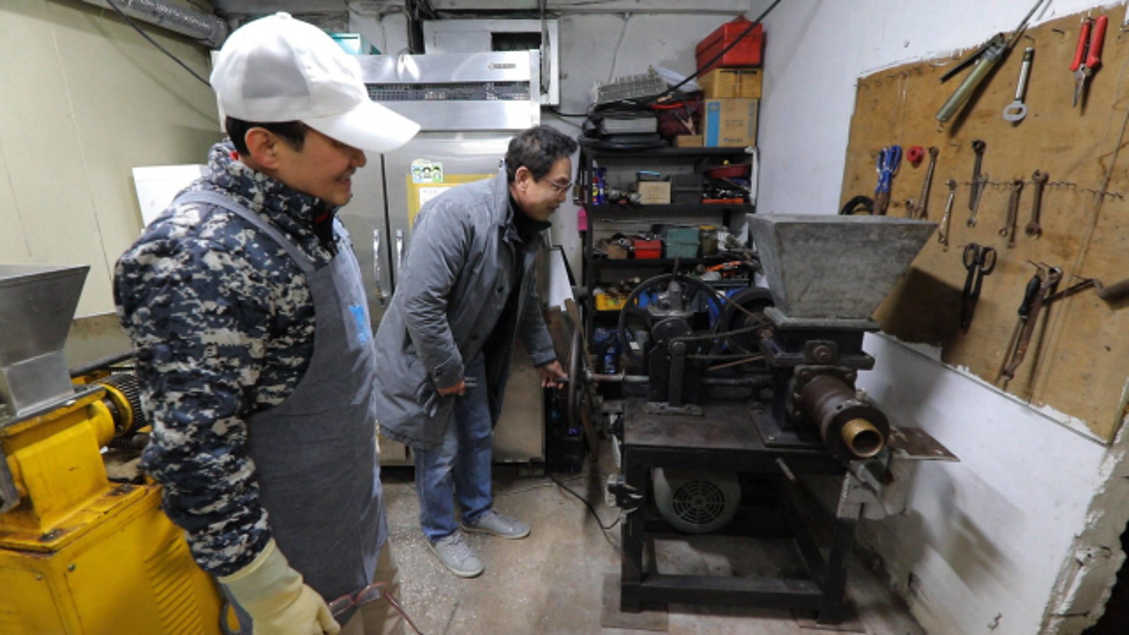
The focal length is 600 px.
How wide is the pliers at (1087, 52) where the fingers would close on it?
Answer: 0.05 meters
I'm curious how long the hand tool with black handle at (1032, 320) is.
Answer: 0.26 meters
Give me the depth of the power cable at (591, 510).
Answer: 2.23 meters
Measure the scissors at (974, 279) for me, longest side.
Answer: 0.20 meters
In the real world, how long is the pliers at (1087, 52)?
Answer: 0.18 meters
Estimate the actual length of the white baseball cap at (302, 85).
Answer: 0.31 meters
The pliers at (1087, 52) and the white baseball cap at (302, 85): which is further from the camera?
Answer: the pliers
